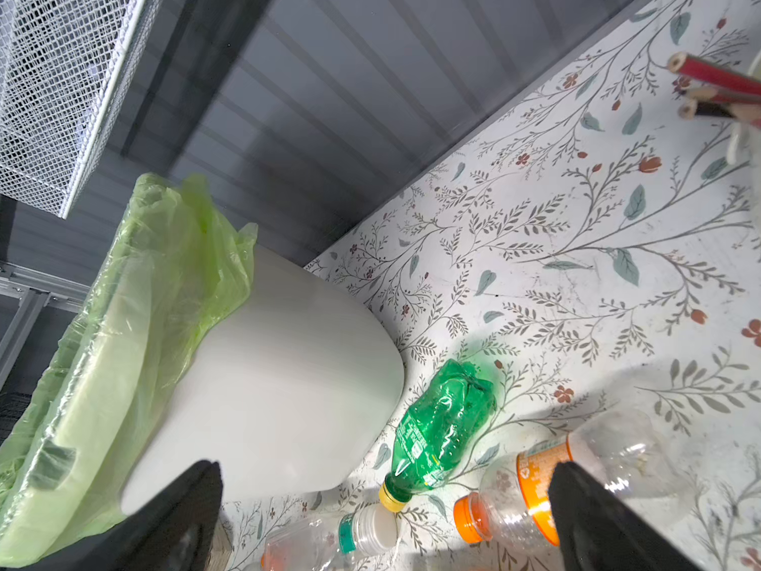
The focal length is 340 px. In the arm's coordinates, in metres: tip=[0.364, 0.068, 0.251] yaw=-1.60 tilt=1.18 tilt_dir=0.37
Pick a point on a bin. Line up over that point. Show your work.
Bin: at (286, 382)
Going straight down, the gripper lands at: (612, 495)
Offset right in the image ≈ -0.183 m
Offset up in the image ≈ 0.080 m
Image right, in the arm's axes = (cos(yaw), sin(yaw)) = (cos(-1.60), sin(-1.60)) = (-0.029, -1.000)
Image up, in the arm's axes = (-sin(yaw), cos(yaw)) = (1.000, -0.029)
Move = offset right × image right + offset up × image up = -0.183 × (-0.029, -1.000) + 0.080 × (1.000, -0.029) = (0.085, 0.181) m
Goal = tip + move = (0.364, 0.068) + (0.085, 0.181) = (0.449, 0.249) m
Length of the move = √(0.085² + 0.181²) = 0.200 m
Lined up to begin with (within 0.02 m)? 0.200 ≥ 0.02, so no
